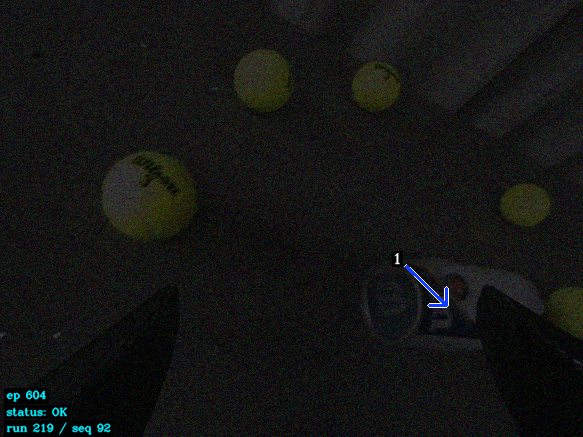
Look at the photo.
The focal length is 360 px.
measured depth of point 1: 0.318 m.
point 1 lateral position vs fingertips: Right by 0.128 m.
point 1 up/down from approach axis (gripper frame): Down by 0.152 m.
